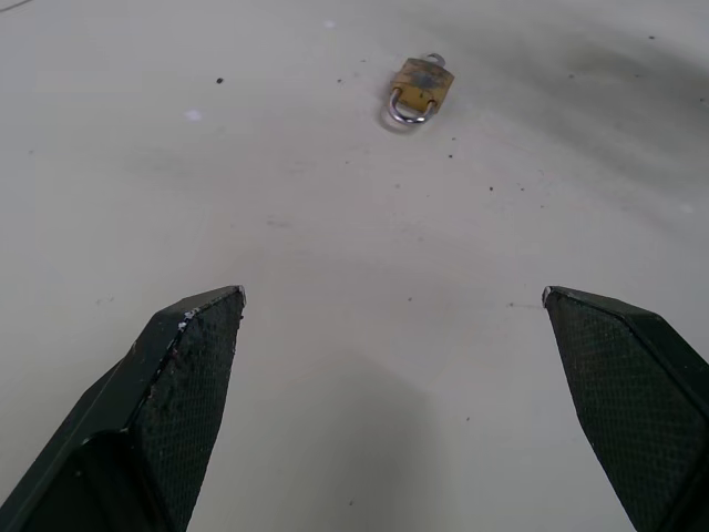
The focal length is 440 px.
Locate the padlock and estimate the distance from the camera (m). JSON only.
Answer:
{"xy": [420, 85], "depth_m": 0.187}

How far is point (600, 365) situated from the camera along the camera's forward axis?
0.080m

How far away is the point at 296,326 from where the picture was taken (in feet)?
0.405

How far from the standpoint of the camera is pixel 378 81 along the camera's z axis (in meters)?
0.193

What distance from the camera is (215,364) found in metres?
0.082

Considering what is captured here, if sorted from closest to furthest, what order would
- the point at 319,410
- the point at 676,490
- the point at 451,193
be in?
the point at 676,490 < the point at 319,410 < the point at 451,193

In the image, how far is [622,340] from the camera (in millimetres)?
74

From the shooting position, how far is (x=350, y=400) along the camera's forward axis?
117 millimetres

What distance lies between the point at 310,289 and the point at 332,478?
53 millimetres

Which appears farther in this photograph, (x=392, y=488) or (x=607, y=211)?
(x=607, y=211)

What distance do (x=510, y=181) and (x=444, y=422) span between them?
0.102m

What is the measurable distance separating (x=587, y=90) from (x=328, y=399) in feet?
0.661

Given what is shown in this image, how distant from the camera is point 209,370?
0.080 m

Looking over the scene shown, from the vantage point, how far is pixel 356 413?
0.115m

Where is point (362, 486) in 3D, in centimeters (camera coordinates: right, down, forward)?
(0.2, 5.2, 10.4)

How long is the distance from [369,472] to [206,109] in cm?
14.1

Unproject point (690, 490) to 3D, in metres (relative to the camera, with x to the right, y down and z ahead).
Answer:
(0.047, 0.031, 0.061)

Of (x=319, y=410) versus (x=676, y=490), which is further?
(x=319, y=410)
